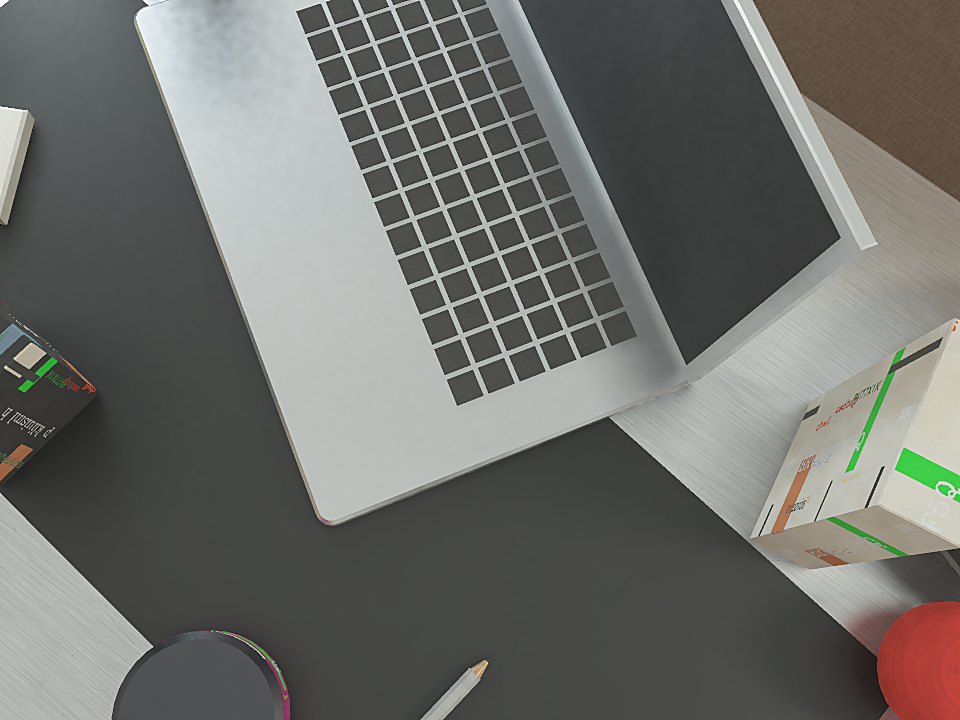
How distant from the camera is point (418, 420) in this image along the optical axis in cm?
59.4

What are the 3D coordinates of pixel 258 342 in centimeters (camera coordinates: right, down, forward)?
(-12.4, -1.0, 60.0)

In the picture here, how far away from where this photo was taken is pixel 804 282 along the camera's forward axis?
0.460 metres

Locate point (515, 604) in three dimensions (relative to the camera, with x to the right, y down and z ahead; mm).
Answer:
(19, 134, 585)

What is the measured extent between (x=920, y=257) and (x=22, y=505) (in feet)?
1.770

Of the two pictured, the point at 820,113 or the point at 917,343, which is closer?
the point at 917,343

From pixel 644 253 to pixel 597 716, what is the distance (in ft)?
0.836

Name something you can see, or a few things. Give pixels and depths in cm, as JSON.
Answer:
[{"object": "laptop", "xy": [492, 213], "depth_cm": 62.5}]

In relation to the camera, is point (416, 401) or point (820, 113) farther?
point (820, 113)

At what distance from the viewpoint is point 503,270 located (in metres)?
0.618

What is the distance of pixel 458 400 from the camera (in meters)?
0.597

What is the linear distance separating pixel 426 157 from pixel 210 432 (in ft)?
0.664

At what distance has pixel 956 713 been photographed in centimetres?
52.4

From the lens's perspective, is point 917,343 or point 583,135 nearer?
point 917,343

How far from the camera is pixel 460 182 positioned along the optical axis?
2.063ft

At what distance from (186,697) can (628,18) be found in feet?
1.316

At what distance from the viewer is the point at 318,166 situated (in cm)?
62.7

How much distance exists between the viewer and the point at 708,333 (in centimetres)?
56.2
